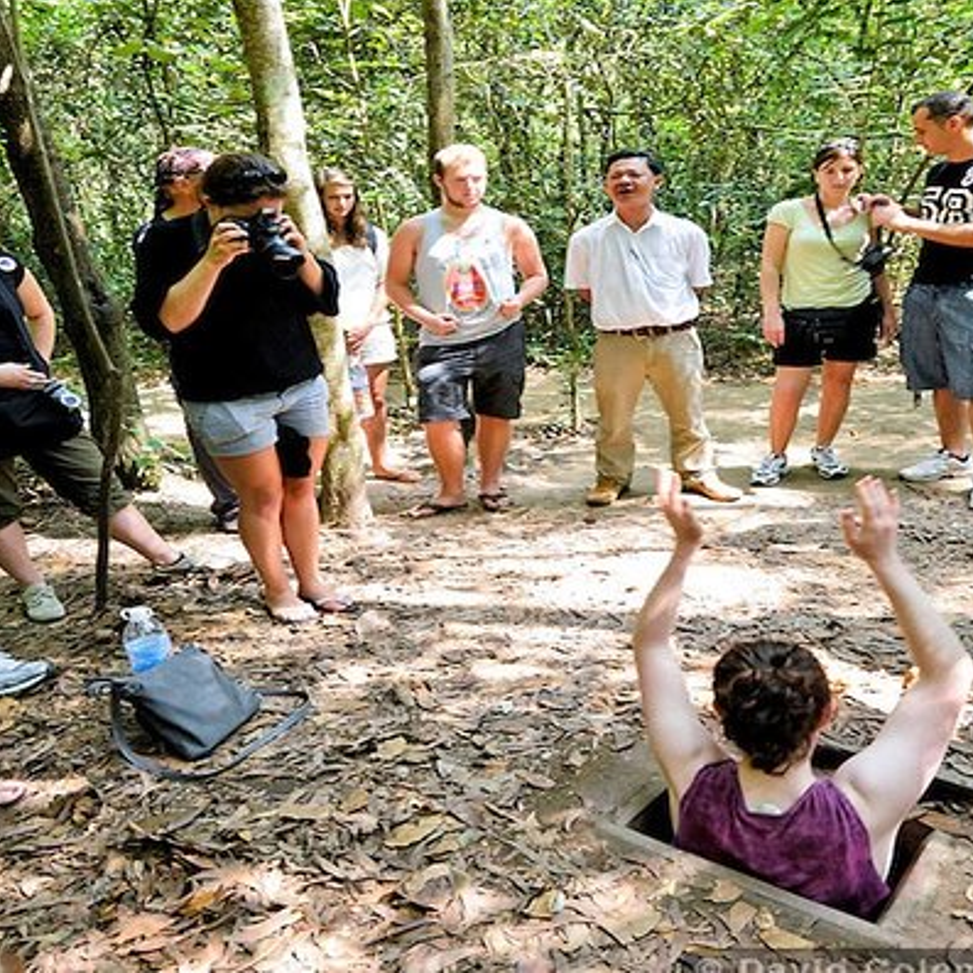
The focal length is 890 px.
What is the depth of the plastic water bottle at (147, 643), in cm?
308.0
